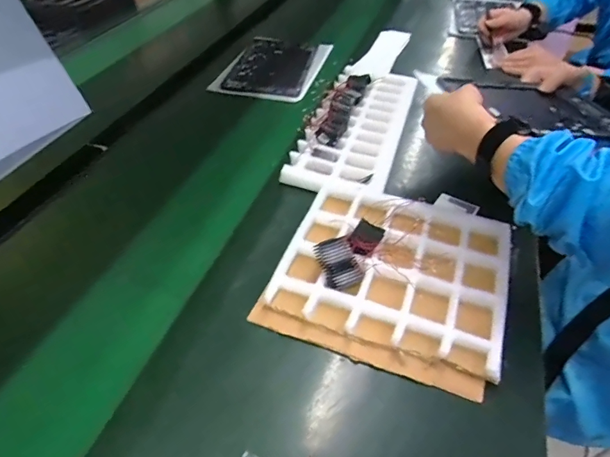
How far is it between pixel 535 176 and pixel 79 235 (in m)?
0.64

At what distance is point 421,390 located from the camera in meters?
0.42

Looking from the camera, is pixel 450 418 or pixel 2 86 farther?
pixel 2 86

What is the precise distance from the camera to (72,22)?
120.9 cm

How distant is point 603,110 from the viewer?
0.64m

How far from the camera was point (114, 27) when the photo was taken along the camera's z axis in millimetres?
1268

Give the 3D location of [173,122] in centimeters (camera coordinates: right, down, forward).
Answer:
(-27.0, -21.9, 84.9)

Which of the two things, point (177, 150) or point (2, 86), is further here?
point (177, 150)

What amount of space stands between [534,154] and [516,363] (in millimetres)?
217

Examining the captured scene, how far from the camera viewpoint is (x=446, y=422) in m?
0.40

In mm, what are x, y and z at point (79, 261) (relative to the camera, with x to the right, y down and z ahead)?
(-359, 53, 656)

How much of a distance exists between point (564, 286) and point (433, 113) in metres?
0.35

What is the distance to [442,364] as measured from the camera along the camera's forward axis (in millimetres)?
427

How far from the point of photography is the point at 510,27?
95.3 cm

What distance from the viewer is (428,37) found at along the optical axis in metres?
1.31

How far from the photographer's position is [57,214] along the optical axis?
65.7cm

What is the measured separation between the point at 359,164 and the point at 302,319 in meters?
0.28

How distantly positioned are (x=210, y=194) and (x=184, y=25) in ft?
2.24

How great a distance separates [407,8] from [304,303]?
1196 millimetres

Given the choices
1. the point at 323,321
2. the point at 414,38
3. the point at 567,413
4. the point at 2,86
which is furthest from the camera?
the point at 414,38

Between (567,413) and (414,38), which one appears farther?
(414,38)

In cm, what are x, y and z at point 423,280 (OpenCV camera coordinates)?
(13.7, 6.0, 47.3)

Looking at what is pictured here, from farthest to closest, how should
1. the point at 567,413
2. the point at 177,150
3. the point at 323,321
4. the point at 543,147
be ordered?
1. the point at 177,150
2. the point at 567,413
3. the point at 323,321
4. the point at 543,147
